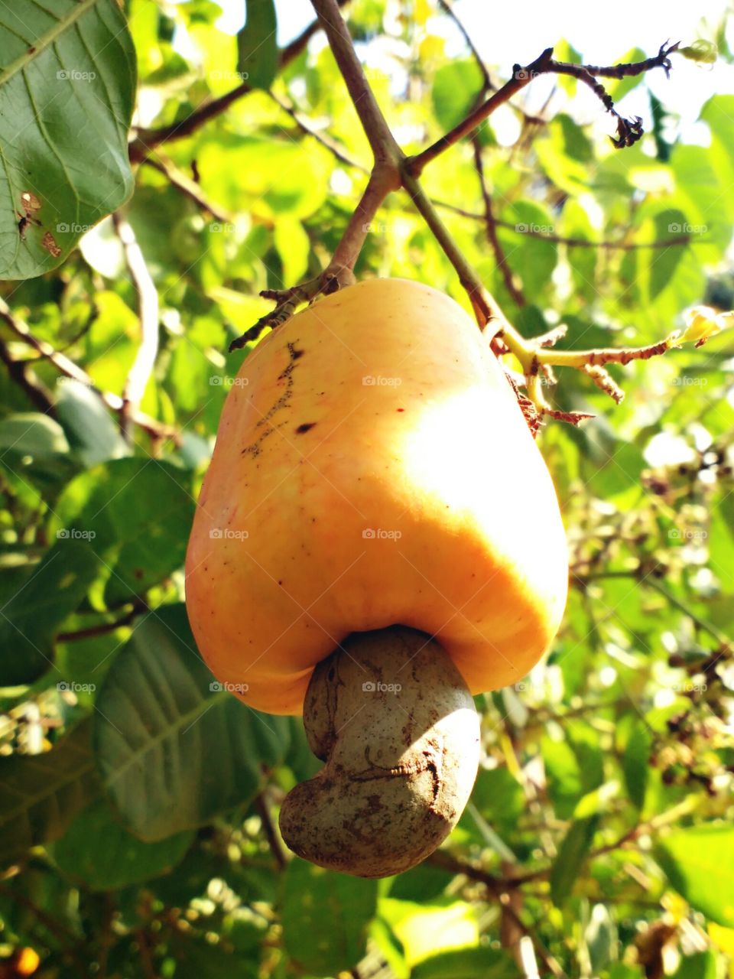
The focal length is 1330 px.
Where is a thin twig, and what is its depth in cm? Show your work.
Location: (146, 324)
Endpoints: (118, 213), (128, 441)
Size in the image = sqrt((128 - 118)^2 + (441 - 213)^2) = 228 px
Actual size ≈ 6.1 cm
Distance = focal length * actual size / size in the image = 1330 * 6.1 / 228 = 35.6 cm
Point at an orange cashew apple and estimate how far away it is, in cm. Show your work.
Location: (377, 553)
Endpoints: (377, 279), (377, 871)
Size in the image = 871 - 279 = 592 px
Actual size ≈ 10.3 cm
Distance = focal length * actual size / size in the image = 1330 * 10.3 / 592 = 23.1 cm
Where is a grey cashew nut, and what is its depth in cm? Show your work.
Location: (384, 755)
Endpoints: (352, 873), (413, 629)
Size in the image = sqrt((413 - 352)^2 + (873 - 629)^2) = 252 px
Actual size ≈ 4.2 cm
Distance = focal length * actual size / size in the image = 1330 * 4.2 / 252 = 22.2 cm
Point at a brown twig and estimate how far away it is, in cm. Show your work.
Location: (535, 72)
Endpoints: (410, 157), (668, 62)
Size in the image = sqrt((668 - 410)^2 + (157 - 62)^2) = 275 px
Actual size ≈ 5.6 cm
Distance = focal length * actual size / size in the image = 1330 * 5.6 / 275 = 27.1 cm
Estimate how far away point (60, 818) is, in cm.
31.2
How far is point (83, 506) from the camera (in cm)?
30.7
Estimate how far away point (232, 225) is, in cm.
40.3
